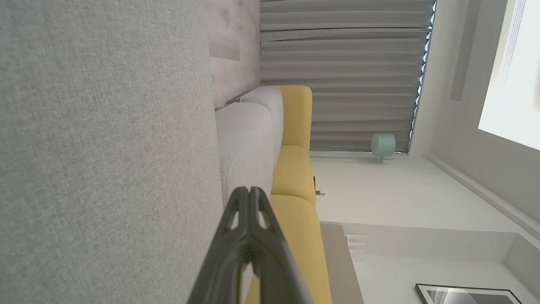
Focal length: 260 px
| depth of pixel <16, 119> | 0.09 m |
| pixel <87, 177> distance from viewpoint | 0.13 m |
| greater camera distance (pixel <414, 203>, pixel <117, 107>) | pixel <414, 203> |
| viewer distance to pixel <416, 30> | 3.26 m |
